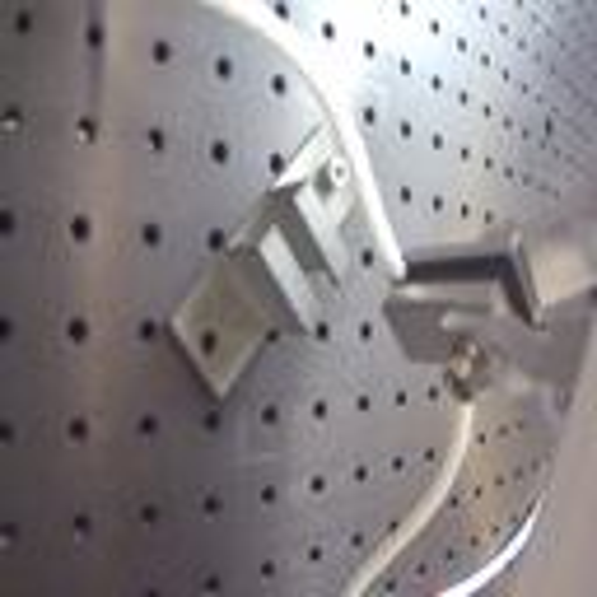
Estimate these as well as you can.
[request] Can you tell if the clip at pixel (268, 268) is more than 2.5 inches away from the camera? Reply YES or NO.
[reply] YES.
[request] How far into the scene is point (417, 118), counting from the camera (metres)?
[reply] Approximately 0.235 metres.
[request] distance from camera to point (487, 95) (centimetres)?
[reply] Approximately 27.3 centimetres.
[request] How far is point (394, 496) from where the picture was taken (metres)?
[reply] Approximately 0.232 metres.
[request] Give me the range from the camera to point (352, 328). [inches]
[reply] Approximately 8.4 inches.
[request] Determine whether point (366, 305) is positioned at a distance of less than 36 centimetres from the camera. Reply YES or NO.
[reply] YES.
